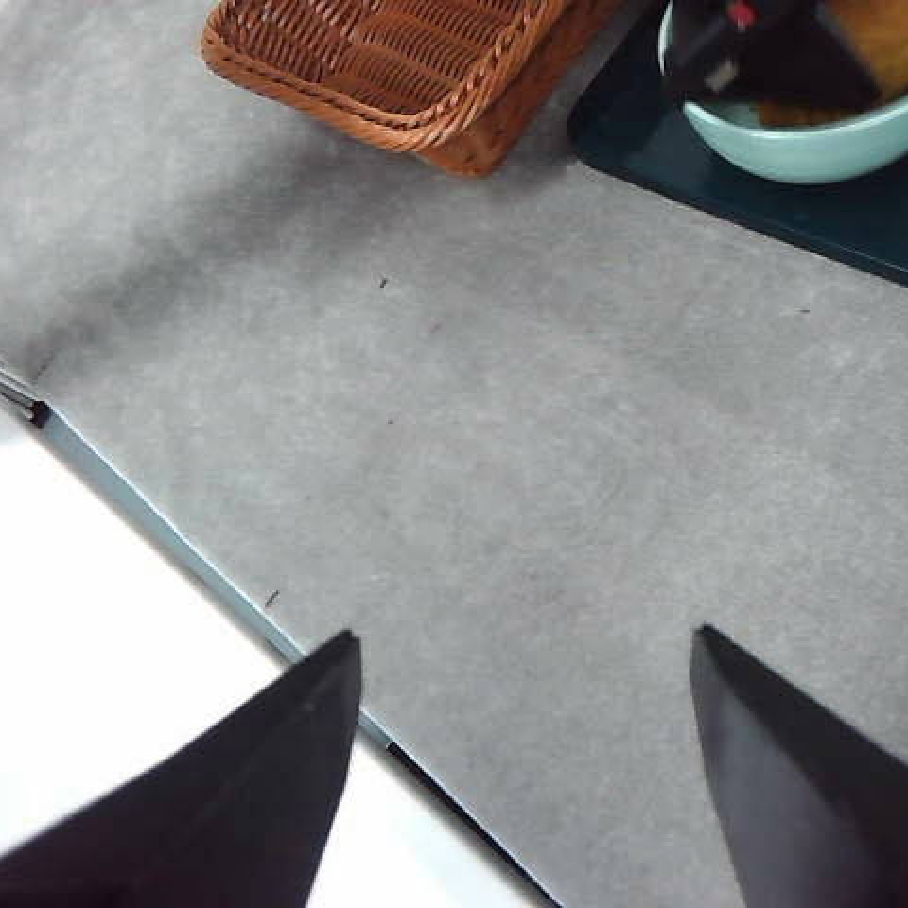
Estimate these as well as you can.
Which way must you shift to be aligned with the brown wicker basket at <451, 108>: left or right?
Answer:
Left
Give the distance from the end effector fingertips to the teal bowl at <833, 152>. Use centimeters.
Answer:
Roughly 24.4 cm
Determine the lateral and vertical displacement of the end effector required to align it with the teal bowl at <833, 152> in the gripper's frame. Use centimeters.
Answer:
Right by 10.7 cm, up by 6.1 cm
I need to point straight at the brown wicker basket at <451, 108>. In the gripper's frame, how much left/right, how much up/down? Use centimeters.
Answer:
Left by 2.9 cm, up by 7.6 cm
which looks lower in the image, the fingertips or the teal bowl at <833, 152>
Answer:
The fingertips
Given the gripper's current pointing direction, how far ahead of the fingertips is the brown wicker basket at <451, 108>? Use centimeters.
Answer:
Roughly 27.5 cm
